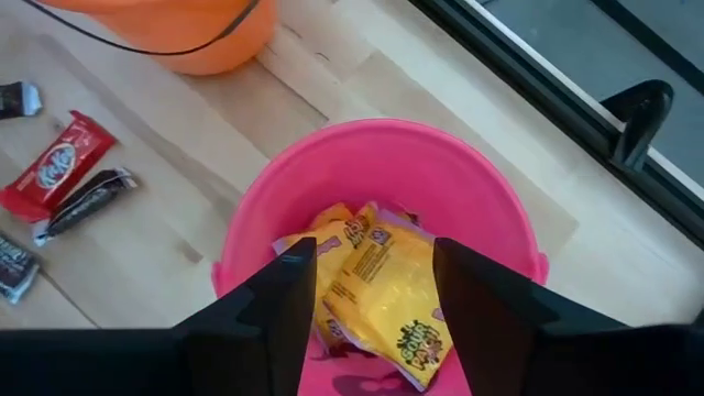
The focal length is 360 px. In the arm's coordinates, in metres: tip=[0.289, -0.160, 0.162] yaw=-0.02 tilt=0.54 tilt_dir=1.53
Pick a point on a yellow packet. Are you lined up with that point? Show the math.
Yellow packet: at (382, 303)
Spot straight below the gripper: (365, 259)
Error right in the image ≈ 0.009 m
Error up in the image ≈ -0.025 m
Image right, in the arm's axes = (cos(yaw), sin(yaw)) = (cos(-0.02), sin(-0.02)) = (1.000, -0.020)
Image up, in the arm's axes = (-sin(yaw), cos(yaw)) = (0.020, 1.000)
Move = error right * image right + error up * image up = 0.009 * (1.000, -0.020) + (-0.025) * (0.020, 1.000) = (0.008, -0.025) m
New position = tip + move = (0.289, -0.160) + (0.008, -0.025) = (0.297, -0.185) m
Length of the move = sqrt(0.008^2 + (-0.025)^2) = 0.026 m
Lined up (within 0.02 m)? 0.026 >= 0.02, so no
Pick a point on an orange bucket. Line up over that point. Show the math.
Orange bucket: at (162, 25)
Spot straight below the gripper: (365, 259)
Error right in the image ≈ -0.105 m
Error up in the image ≈ 0.113 m
Image right, in the arm's axes = (cos(yaw), sin(yaw)) = (cos(-0.02), sin(-0.02)) = (1.000, -0.020)
Image up, in the arm's axes = (-sin(yaw), cos(yaw)) = (0.020, 1.000)
Move = error right * image right + error up * image up = -0.105 * (1.000, -0.020) + 0.113 * (0.020, 1.000) = (-0.103, 0.115) m
New position = tip + move = (0.289, -0.160) + (-0.103, 0.115) = (0.186, -0.045) m
Length of the move = sqrt((-0.103)^2 + 0.115^2) = 0.154 m
Lined up before moving (within 0.02 m)? 0.154 >= 0.02, so no
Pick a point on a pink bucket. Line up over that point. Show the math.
Pink bucket: at (394, 163)
Spot straight below the gripper: (365, 259)
Error right in the image ≈ 0.015 m
Error up in the image ≈ 0.054 m
Image right, in the arm's axes = (cos(yaw), sin(yaw)) = (cos(-0.02), sin(-0.02)) = (1.000, -0.020)
Image up, in the arm's axes = (-sin(yaw), cos(yaw)) = (0.020, 1.000)
Move = error right * image right + error up * image up = 0.015 * (1.000, -0.020) + 0.054 * (0.020, 1.000) = (0.016, 0.054) m
New position = tip + move = (0.289, -0.160) + (0.016, 0.054) = (0.305, -0.106) m
Length of the move = sqrt(0.016^2 + 0.054^2) = 0.056 m
Lined up before moving (within 0.02 m)? 0.056 >= 0.02, so no
